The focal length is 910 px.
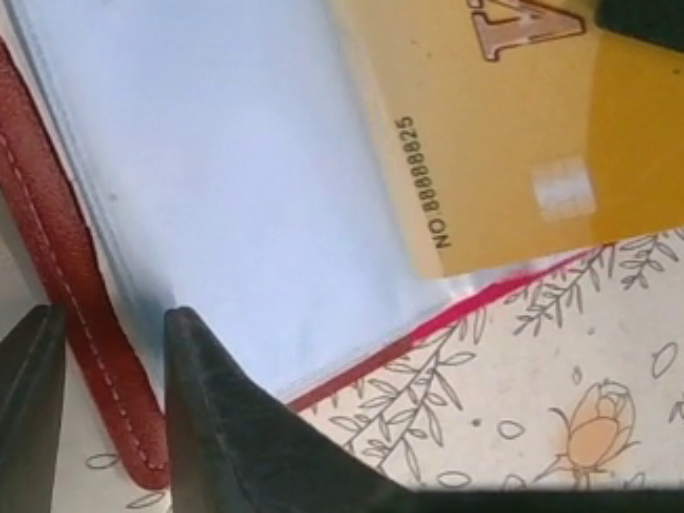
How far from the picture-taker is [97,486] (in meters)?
0.154

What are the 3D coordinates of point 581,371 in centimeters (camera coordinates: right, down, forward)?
(4.7, 2.3, 20.1)

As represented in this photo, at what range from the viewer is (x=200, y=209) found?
0.149 m

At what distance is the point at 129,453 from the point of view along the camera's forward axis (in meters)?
0.153

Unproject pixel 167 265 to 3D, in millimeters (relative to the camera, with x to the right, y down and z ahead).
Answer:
(-29, 2, 148)

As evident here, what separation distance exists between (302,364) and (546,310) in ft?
0.189

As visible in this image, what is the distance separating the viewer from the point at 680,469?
0.714 feet

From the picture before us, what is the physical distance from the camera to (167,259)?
0.484 feet

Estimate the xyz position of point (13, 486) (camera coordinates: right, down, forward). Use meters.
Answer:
(-0.032, 0.023, 0.084)

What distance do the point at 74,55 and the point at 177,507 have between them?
0.070m

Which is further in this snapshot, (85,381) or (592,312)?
(592,312)

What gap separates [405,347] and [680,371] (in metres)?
0.070

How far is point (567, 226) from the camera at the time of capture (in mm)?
162

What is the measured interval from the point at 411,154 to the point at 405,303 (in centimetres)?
2.7

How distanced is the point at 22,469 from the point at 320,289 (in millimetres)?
80

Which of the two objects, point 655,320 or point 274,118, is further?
point 655,320

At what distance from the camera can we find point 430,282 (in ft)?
0.562

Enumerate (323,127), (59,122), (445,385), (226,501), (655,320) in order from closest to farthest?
(226,501), (59,122), (323,127), (445,385), (655,320)

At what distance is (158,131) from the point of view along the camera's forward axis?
5.66 inches

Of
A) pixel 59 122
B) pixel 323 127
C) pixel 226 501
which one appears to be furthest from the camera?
pixel 323 127

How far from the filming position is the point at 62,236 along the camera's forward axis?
14.1 centimetres

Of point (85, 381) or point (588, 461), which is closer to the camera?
point (85, 381)

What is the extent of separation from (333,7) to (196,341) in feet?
0.212
